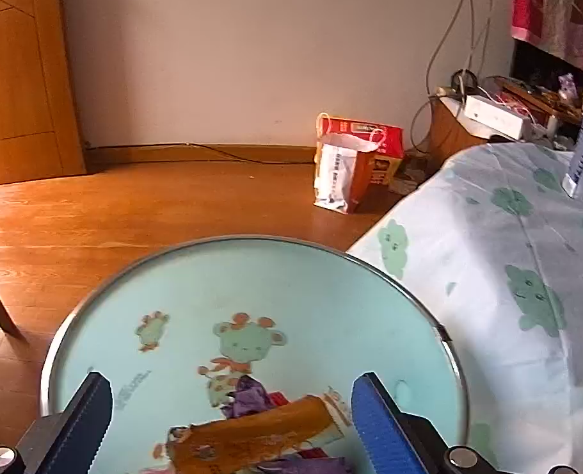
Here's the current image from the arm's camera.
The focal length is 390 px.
Q1. How much distance separates the camera from the mint-green cartoon-print bin at x=358, y=299?
A1. That's 27 cm.

Q2. Compute the depth of the table at x=551, y=369 in camera coordinates.
A2. It's about 19 cm away.

Q3. What is the distance between the table at x=551, y=369 and the mint-green cartoon-print bin at x=358, y=299, measured point to point?
A3. Roughly 14 cm.

Q4. How far is the spot at pixel x=317, y=124 from me, looking through this camera?
A4. The camera is 168 cm from the spot at pixel x=317, y=124.

Q5. please estimate depth for the spot at pixel x=97, y=197
A5. Close to 148 cm.

Q6. the depth at the spot at pixel x=532, y=381?
A6. Somewhere near 19 cm.

Q7. The spot at pixel x=422, y=145 or the spot at pixel x=263, y=216: which one is nearer the camera?
A7. I'd say the spot at pixel x=263, y=216.

Q8. What's the range from the camera to the spot at pixel x=336, y=230?
A8. Estimated at 142 cm.

